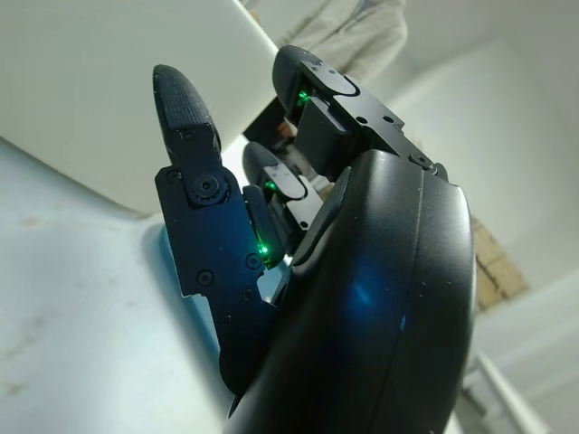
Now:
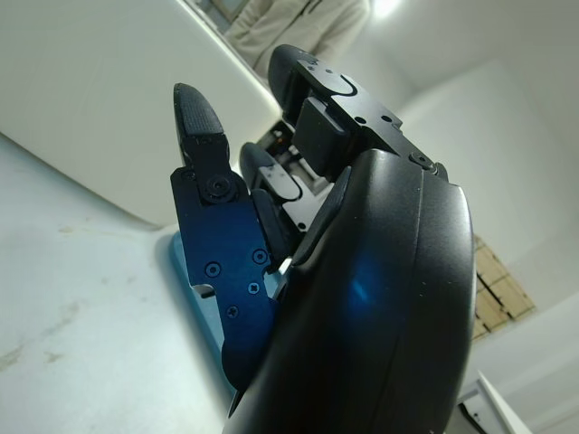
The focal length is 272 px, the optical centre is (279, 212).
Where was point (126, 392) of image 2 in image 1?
[109, 424]
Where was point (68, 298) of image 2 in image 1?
[31, 310]
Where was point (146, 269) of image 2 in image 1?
[131, 268]
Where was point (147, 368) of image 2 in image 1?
[136, 390]
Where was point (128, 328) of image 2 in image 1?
[111, 342]
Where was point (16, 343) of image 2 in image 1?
out of view
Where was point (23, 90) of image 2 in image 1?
out of view
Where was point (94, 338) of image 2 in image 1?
[66, 358]
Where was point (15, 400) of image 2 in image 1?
out of view
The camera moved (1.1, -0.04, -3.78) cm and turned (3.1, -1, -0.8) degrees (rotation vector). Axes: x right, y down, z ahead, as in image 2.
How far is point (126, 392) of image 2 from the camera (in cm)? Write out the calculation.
Same point in image 1: (109, 424)
Lens distortion: small
Without the rotation = (109, 424) rotated by (-3.1, 1, 0.8) degrees = (105, 444)
Shift in y = 444 - 392 = 52 px
Pixels from centre = 444 - 212 = 232 px
Depth = (focal length * move down - pixels from centre * move ahead) / shift = (272 * (-0.04) - 232 * (-3.78)) / 52 = (-10.88 - (-876.96)) / 52 = 866.08 / 52 = 16.7 cm
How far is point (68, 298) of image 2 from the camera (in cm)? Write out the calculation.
Same point in image 1: (31, 310)
Lens distortion: small
Without the rotation = (31, 310) rotated by (-3.1, 1, 0.8) degrees = (33, 322)
Shift in x = 33 - 68 = -35 px
Pixels from centre = 33 - 279 = -246 px
Depth = (focal length * move right - pixels from centre * move ahead) / shift = (272 * 1.1 - (-246) * (-3.78)) / (-35) = (299.2 - 929.88) / (-35) = -630.68 / (-35) = 18.0 cm
